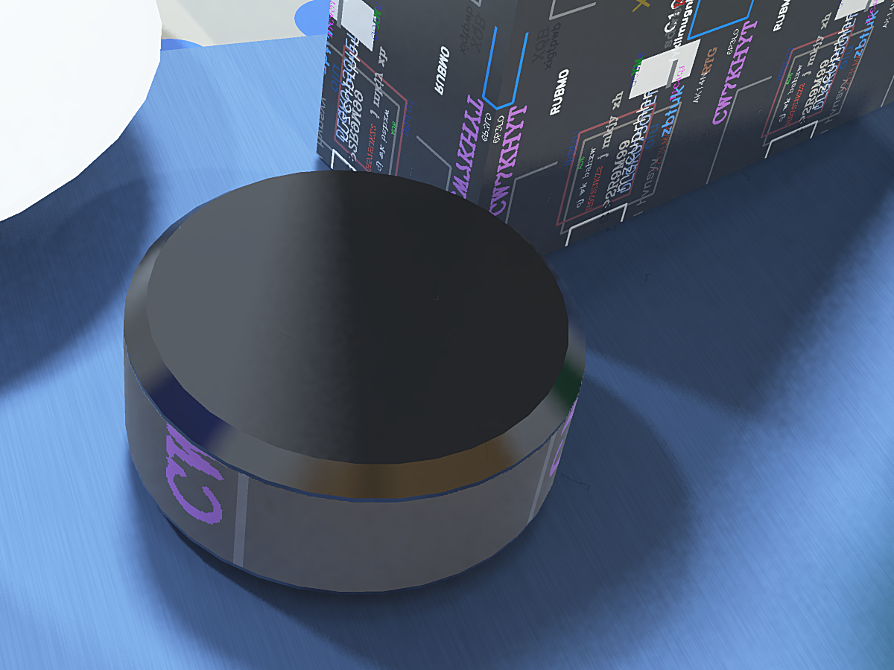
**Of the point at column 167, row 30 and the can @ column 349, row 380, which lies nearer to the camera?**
the can @ column 349, row 380

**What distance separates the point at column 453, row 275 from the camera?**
27.7 centimeters

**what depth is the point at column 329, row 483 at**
24.1 centimeters

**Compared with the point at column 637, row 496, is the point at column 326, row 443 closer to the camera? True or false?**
true

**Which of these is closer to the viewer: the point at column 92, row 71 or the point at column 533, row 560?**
the point at column 533, row 560

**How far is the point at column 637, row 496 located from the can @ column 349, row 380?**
7.0 centimeters

